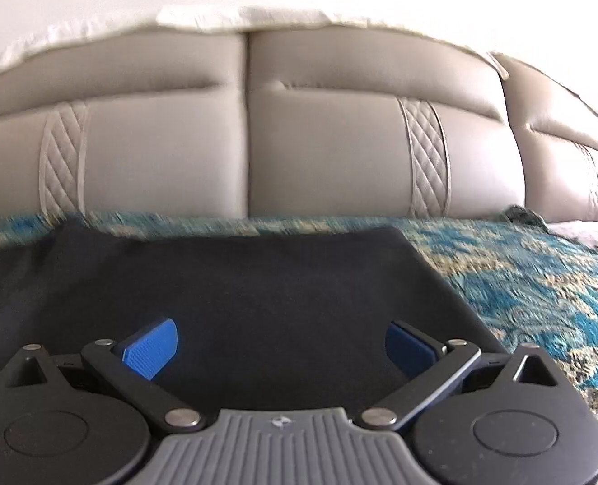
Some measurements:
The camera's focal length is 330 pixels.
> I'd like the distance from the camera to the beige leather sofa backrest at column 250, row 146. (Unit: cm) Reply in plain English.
Maybe 56.2 centimeters.
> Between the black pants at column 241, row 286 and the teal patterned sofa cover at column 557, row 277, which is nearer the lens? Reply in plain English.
The nearer one is the black pants.
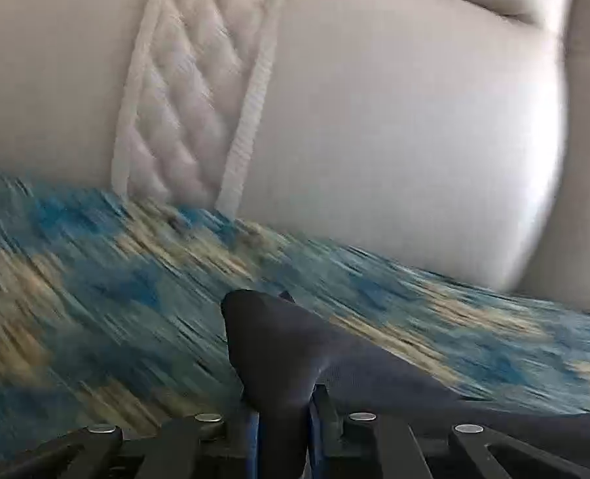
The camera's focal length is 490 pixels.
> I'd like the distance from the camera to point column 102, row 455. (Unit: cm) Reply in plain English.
Maybe 7.8 centimeters.
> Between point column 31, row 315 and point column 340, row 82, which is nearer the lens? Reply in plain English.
The nearer one is point column 31, row 315.
